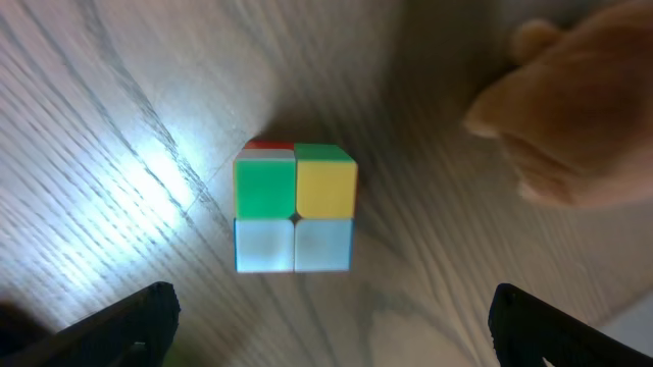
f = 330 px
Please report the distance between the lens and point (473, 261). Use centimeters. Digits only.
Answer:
21.8
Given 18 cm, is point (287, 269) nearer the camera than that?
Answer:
Yes
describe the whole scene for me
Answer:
A small puzzle cube with coloured faces sits on a wood-grain surface, with a bright glare patch to its left. A blurry brown, fuzzy-looking object is at the upper right. Dark gripper fingertips poke in at the bottom left and bottom right.
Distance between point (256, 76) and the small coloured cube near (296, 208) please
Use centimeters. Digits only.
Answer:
7.7
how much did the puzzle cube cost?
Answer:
Can't tell from the photo.
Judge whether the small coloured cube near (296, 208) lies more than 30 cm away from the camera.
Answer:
No
